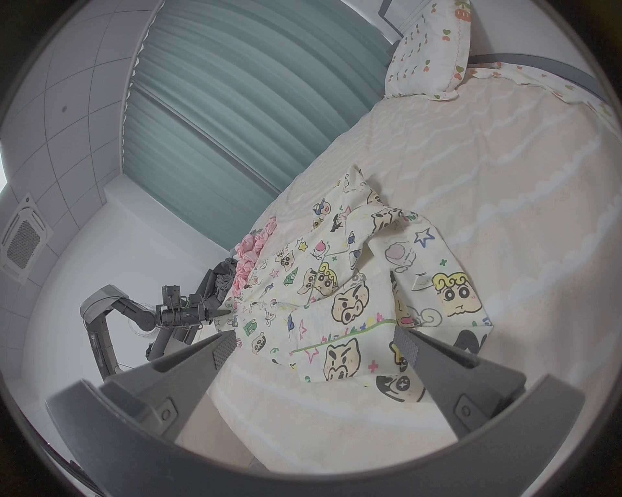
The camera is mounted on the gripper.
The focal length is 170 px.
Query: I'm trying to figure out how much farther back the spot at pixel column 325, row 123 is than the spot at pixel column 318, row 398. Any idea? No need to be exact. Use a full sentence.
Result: The spot at pixel column 325, row 123 is more remote from the camera than the spot at pixel column 318, row 398 by 103cm.
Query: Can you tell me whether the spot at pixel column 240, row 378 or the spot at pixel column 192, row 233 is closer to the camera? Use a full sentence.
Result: Of the spot at pixel column 240, row 378 and the spot at pixel column 192, row 233, the lower depth value goes to the spot at pixel column 240, row 378.
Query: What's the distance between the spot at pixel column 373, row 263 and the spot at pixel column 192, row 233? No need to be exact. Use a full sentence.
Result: The Euclidean distance from the spot at pixel column 373, row 263 to the spot at pixel column 192, row 233 measures 293cm.
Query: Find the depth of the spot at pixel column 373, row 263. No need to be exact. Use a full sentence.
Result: From the lens, the spot at pixel column 373, row 263 is about 21cm away.
